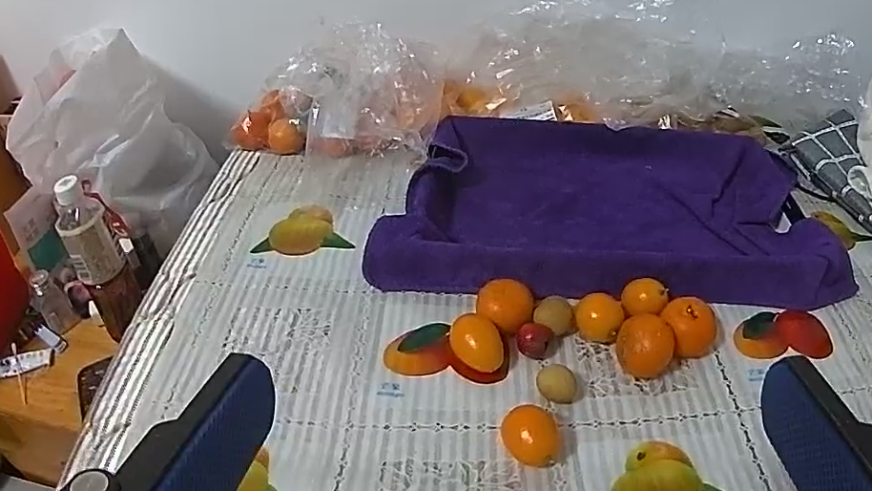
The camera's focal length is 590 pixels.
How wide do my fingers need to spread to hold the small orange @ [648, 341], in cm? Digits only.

3.8

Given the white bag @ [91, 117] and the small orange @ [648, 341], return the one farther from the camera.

white bag

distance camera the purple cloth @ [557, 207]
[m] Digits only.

0.517

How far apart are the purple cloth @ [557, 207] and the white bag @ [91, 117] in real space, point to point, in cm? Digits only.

49.2

